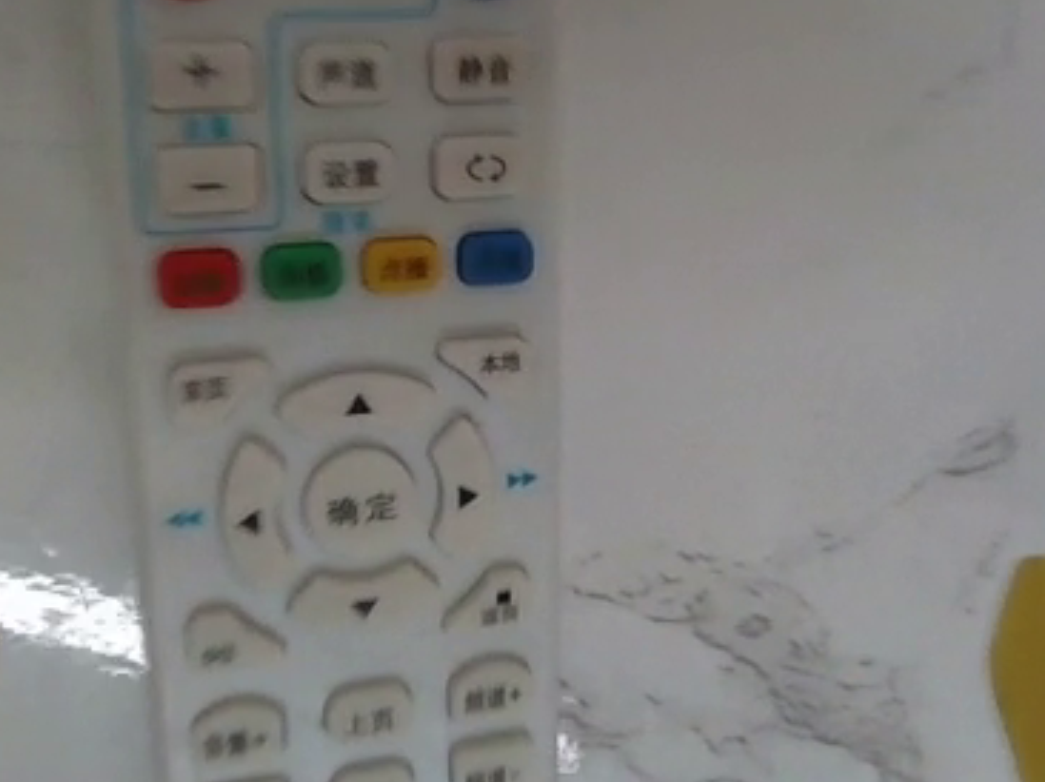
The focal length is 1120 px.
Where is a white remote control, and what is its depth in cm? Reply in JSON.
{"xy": [326, 41], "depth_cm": 11.3}
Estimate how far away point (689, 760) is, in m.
0.170
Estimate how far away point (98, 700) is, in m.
0.141
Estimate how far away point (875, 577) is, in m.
0.172
